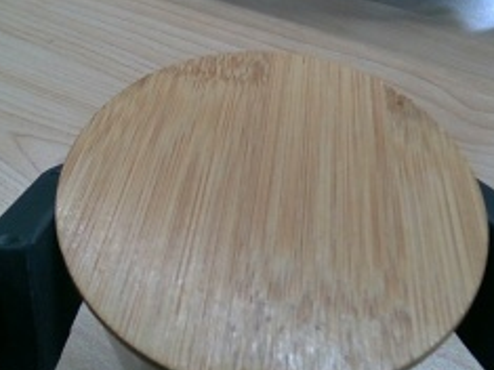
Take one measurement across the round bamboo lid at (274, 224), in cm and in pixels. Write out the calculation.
True size: about 6.5 cm
Opposite edges: (57, 224), (486, 224)
Size in pixels = 486 - 57 = 429 px
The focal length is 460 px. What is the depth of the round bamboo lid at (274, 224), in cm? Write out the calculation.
Distance from the camera = focal length * true size / size in pixels = 460 * 6.5 / 429 = 7.0 cm
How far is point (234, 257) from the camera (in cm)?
6.5
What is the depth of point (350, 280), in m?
0.063
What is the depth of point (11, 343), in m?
0.071
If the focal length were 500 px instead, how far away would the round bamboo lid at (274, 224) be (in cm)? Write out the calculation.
Distance from the camera = focal length * true size / size in pixels = 500 * 6.5 / 429 = 7.6 cm
